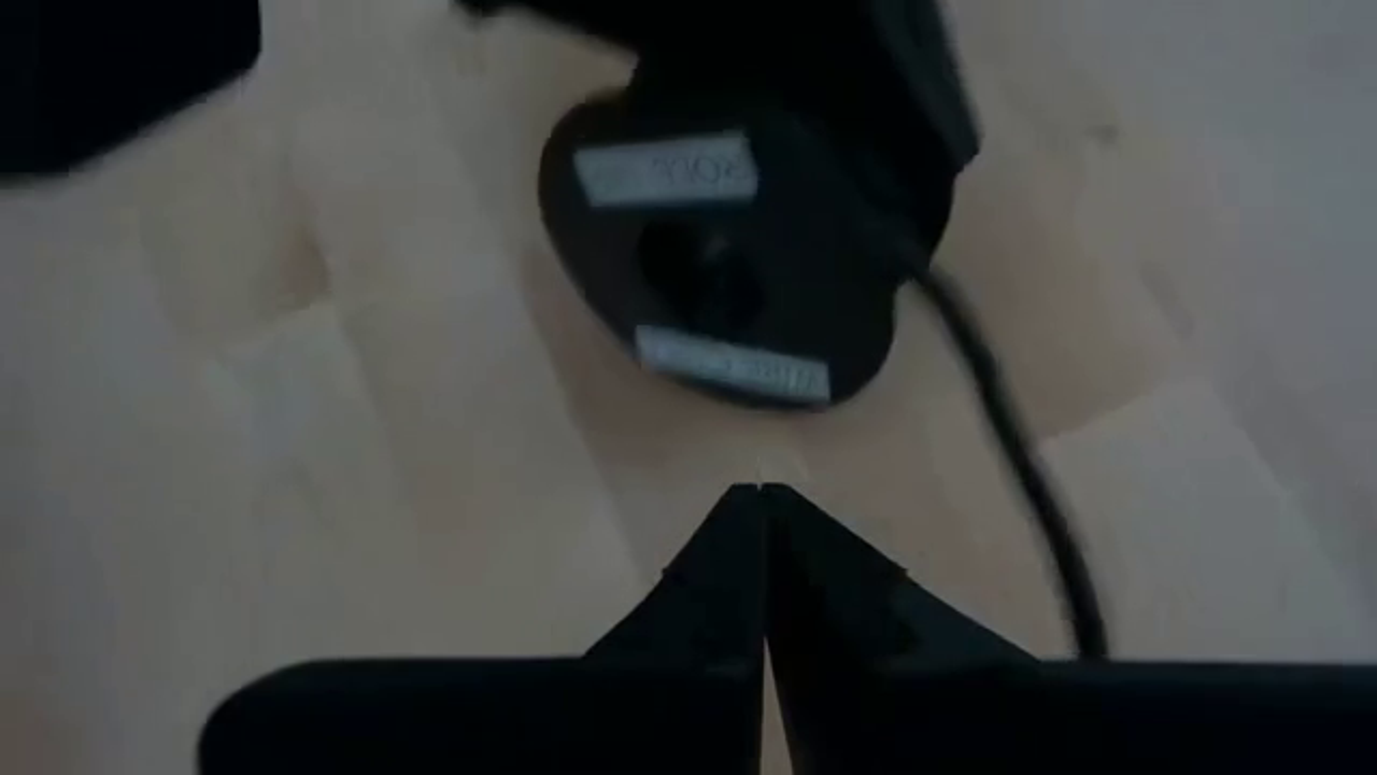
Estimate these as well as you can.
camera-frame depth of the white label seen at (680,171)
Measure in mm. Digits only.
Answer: 118
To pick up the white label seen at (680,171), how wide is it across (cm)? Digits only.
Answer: 1
